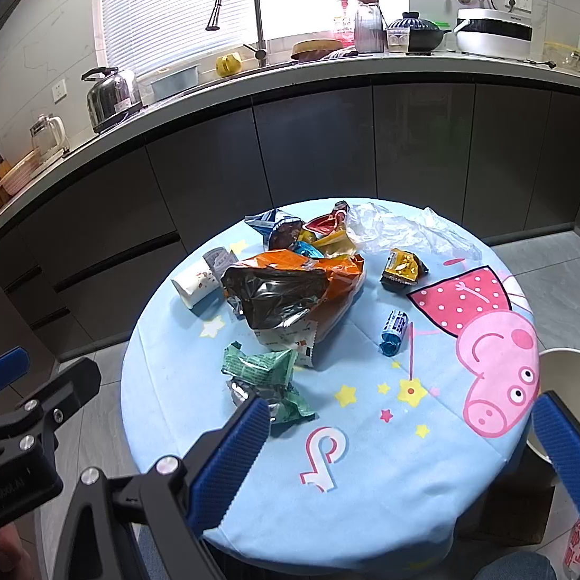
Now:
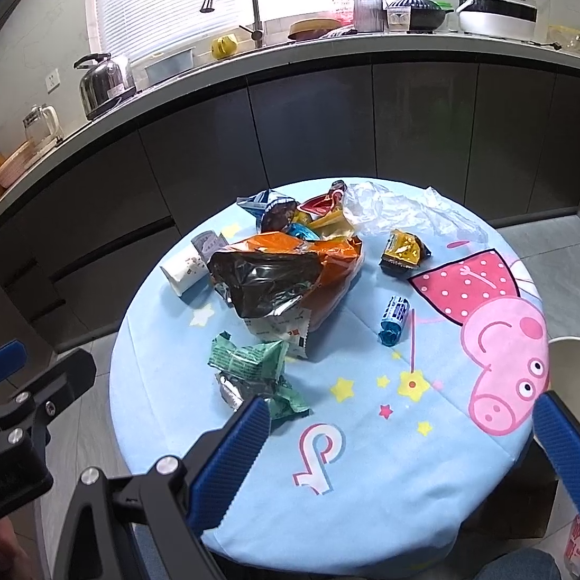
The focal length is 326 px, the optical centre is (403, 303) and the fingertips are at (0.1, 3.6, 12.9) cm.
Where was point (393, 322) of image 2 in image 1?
[393, 334]
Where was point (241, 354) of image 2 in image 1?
[253, 361]
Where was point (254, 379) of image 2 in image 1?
[264, 385]
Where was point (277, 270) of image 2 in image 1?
[284, 286]
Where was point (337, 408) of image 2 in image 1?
[340, 413]
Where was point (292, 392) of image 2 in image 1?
[298, 397]
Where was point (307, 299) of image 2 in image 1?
[314, 312]
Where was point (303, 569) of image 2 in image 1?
[307, 564]
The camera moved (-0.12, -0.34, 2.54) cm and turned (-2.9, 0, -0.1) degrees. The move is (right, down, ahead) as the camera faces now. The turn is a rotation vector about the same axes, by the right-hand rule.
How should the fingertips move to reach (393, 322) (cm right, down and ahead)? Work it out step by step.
Match in image 1: (393, 334)
Lens distortion: small
Without the rotation = (393, 334) rotated by (2.9, 0, 0.1) degrees = (393, 317)
Disparity in y = 317 - 322 = -5 px, too small to triangulate
Depth ~ 31.6 cm
Right of the camera = (x - centre x) * depth / focal length = (393 - 403) * 31.6 / 326 = -1.0 cm
Down from the camera = (y - centre y) * depth / focal length = (322 - 303) * 31.6 / 326 = 1.8 cm
From the fingertips = (right, down, depth) - fingertips = (-1.0, 1.8, 31.6) - (0.1, 3.6, 12.9) = (-1.1, -1.8, 18.7) cm
Between the fingers? no
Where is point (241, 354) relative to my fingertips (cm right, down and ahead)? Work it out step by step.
Match in image 1: (253, 361)
Lens distortion: too large to triangulate
Depth ~ 24.8 cm
Right of the camera ~ -13.6 cm
Down from the camera ~ 4.3 cm
From the fingertips = (right, down, depth) - fingertips = (-13.6, 4.3, 24.8) - (0.1, 3.6, 12.9) = (-13.7, 0.7, 11.9) cm
Between the fingers? no
